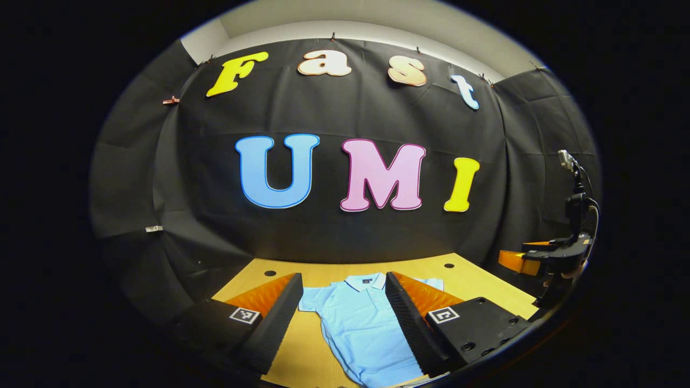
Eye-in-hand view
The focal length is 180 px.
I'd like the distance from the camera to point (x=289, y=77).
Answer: 52.5 centimeters
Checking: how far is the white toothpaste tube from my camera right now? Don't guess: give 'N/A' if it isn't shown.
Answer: N/A
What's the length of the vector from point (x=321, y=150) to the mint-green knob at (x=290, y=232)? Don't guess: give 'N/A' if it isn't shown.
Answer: N/A
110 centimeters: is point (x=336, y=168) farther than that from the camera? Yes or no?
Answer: no
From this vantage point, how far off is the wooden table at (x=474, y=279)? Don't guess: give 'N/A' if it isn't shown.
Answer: 49.4 centimeters
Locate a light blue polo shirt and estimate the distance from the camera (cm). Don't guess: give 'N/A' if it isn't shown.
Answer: (x=358, y=323), 36.3 centimeters
